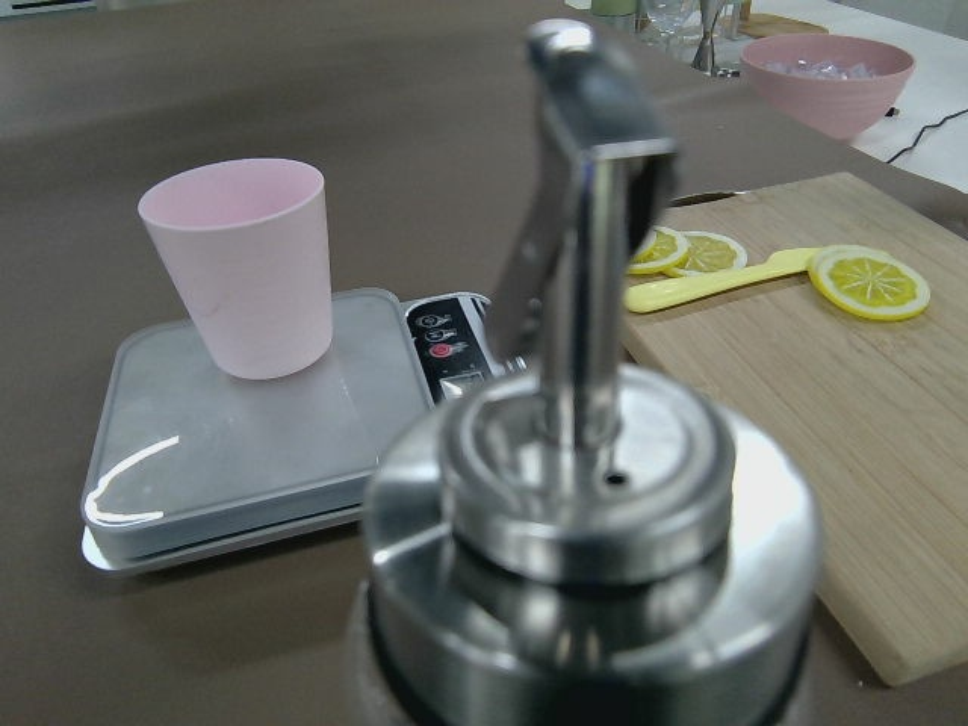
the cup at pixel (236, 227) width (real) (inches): 2.6
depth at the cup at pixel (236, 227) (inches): 10.6
